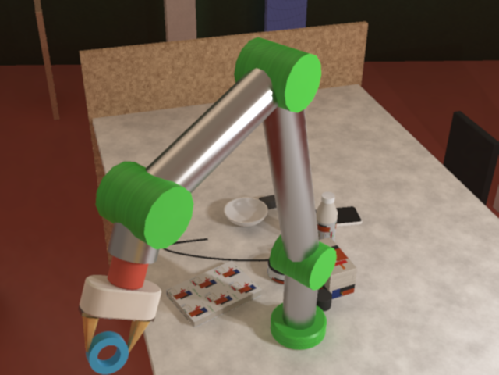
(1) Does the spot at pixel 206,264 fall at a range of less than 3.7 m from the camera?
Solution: Yes.
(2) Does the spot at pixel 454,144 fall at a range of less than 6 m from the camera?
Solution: Yes.
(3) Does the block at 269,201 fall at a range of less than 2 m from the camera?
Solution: Yes.
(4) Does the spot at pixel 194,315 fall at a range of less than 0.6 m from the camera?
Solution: No.
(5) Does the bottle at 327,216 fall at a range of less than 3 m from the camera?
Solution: Yes.
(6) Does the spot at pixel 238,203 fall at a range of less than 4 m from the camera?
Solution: Yes.
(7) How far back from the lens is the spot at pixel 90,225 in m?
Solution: 3.09
